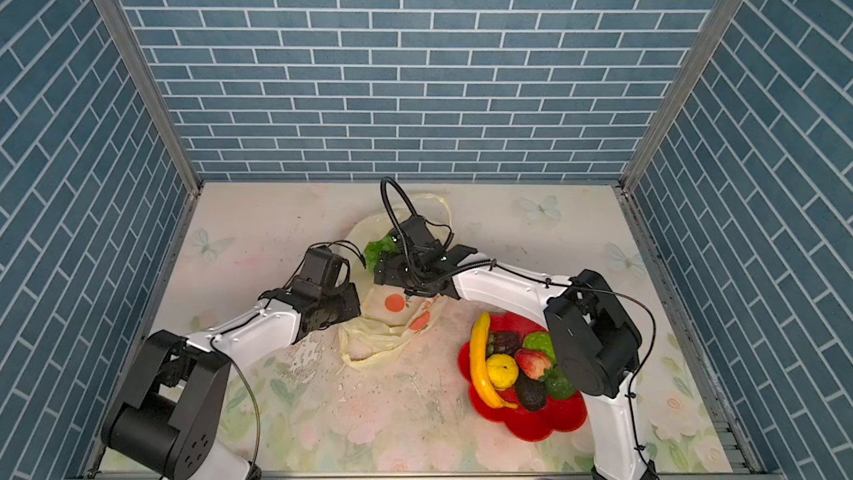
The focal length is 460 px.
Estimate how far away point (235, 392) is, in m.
0.879
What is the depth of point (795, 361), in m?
0.756
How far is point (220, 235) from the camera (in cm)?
112.3
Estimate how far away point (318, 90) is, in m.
1.056
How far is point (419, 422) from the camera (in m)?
0.846
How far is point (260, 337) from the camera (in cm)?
56.4
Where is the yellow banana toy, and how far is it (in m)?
(478, 338), 0.872 m
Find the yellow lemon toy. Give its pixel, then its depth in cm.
(503, 370), 84.4 cm
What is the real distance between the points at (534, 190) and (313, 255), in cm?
71.9
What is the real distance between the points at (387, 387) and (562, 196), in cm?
70.1
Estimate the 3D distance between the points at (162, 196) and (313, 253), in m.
0.598
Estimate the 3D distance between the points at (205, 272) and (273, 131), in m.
0.377
